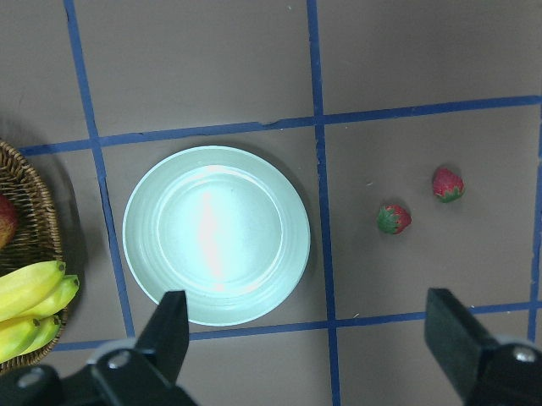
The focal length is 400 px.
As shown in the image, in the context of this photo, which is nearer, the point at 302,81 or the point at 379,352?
the point at 302,81

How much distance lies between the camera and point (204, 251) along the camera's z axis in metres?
0.440

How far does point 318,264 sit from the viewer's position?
1.485ft

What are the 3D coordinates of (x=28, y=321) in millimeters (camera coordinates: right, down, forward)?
(-240, 116, 379)

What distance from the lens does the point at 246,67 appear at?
0.404 m

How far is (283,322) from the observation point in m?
0.468

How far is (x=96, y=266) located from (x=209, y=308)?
137 mm

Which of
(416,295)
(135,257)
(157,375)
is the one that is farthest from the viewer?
(416,295)

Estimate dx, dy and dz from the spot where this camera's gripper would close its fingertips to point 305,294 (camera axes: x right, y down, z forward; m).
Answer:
(0.020, 0.070, 0.302)

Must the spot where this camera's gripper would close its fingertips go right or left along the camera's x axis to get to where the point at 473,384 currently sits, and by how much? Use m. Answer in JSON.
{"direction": "right", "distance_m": 0.039}

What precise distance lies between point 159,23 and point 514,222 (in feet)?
1.431

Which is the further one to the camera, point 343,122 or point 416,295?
point 416,295

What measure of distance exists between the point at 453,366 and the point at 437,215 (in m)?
0.344

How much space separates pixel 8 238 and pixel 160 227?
0.499 feet

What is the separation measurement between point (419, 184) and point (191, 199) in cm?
24.8

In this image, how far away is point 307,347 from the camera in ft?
1.561

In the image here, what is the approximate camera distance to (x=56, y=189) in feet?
1.414

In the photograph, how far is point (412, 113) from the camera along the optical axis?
1.365 feet

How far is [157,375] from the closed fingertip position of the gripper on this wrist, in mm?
77

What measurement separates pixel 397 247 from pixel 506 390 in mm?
378

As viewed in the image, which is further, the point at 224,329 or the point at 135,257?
the point at 224,329

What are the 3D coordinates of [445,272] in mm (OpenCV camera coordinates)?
(194, 82, 456)

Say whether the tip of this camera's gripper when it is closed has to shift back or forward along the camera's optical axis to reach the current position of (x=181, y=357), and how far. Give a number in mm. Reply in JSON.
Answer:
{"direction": "back", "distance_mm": 23}

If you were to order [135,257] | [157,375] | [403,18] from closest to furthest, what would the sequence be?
[157,375]
[403,18]
[135,257]

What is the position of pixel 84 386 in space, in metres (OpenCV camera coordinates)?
(-0.047, 0.045, 0.096)

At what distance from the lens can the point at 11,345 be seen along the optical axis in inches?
14.62

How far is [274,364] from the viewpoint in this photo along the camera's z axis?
481 mm
